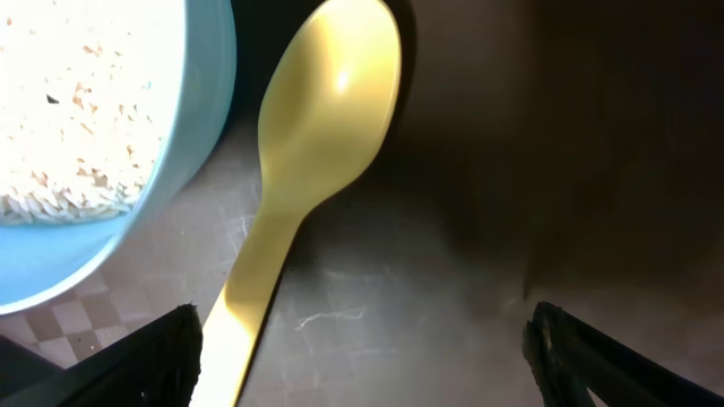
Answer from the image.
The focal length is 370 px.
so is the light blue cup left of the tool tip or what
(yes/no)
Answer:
yes
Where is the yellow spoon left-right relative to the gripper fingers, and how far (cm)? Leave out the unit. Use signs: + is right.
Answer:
-0.7
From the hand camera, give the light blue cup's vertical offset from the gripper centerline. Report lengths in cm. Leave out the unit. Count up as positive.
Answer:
2.1
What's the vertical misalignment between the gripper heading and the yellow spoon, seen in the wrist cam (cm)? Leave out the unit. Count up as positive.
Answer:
5.5
